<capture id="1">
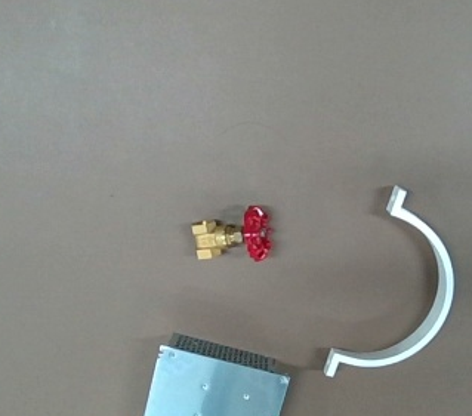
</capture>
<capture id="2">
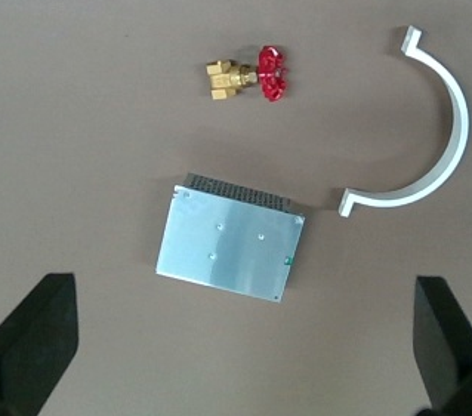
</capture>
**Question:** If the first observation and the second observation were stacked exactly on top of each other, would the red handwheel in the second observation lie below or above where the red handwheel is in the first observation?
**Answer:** above

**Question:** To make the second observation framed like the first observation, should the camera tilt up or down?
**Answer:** up

